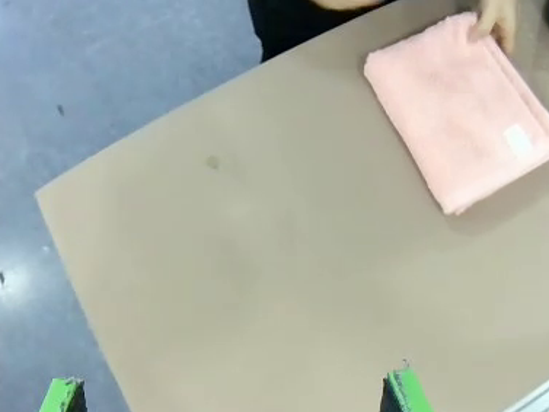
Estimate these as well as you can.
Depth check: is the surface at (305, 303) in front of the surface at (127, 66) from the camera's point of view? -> Yes.
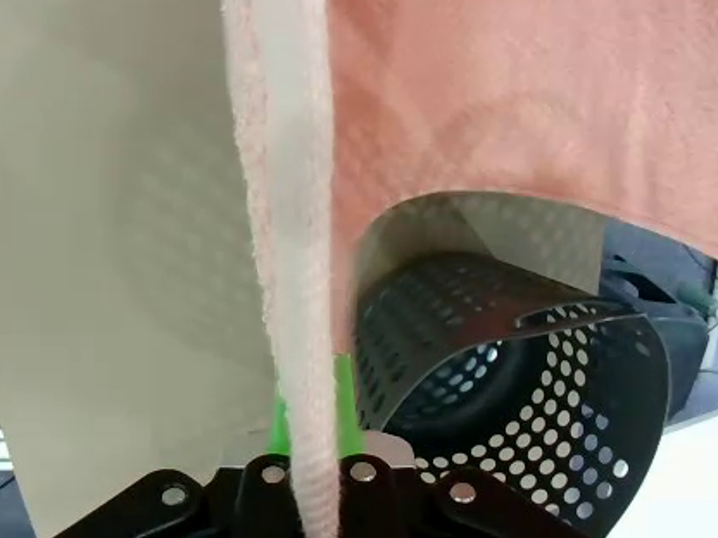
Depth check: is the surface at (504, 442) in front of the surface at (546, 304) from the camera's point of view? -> No.
